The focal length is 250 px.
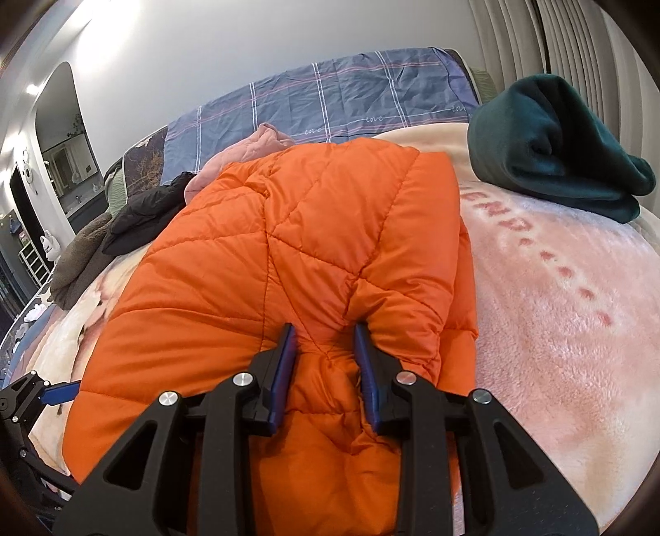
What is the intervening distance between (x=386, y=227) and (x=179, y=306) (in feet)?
0.36

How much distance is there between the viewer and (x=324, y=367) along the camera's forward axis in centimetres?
10.3

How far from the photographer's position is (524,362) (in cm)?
9.8

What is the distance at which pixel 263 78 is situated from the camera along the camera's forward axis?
3.171 ft

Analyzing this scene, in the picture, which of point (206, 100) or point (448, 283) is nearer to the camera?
point (448, 283)

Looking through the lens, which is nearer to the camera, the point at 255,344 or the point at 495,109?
the point at 255,344

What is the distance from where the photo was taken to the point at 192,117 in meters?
1.00

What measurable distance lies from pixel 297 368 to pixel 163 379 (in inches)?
2.50

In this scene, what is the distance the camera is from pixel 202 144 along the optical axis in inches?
39.57

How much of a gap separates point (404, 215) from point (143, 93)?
1763 mm

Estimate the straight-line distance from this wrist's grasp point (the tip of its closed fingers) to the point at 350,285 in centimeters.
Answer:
3.3

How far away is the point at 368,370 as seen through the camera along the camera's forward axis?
8.6 centimetres

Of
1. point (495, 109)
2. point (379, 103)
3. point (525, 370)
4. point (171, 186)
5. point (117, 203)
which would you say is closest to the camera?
point (525, 370)

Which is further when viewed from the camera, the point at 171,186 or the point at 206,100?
the point at 206,100

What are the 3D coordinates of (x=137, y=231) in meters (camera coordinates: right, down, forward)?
(-0.377, -0.070, 0.401)

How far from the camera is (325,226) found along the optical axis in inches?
4.76

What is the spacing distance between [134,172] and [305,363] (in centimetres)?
164.4

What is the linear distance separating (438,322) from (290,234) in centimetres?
8.0

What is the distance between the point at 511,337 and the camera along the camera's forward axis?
112 millimetres

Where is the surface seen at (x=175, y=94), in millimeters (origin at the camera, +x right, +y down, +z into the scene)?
(-851, -969, 991)

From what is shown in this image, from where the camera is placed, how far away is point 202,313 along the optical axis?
0.11m

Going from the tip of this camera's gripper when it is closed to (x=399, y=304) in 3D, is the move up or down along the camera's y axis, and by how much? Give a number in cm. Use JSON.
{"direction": "up", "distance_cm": 2.1}

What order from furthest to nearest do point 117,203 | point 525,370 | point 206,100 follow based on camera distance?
point 117,203
point 206,100
point 525,370

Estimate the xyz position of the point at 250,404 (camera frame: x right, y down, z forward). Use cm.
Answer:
(-2.4, 4.4, 7.0)

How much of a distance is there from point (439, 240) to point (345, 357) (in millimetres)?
69

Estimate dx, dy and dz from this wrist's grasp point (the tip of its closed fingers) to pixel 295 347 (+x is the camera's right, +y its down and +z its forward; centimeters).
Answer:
(-1.5, 0.0, -1.9)

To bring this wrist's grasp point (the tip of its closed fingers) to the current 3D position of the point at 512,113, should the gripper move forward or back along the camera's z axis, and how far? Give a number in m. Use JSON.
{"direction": "forward", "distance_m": 0.033}
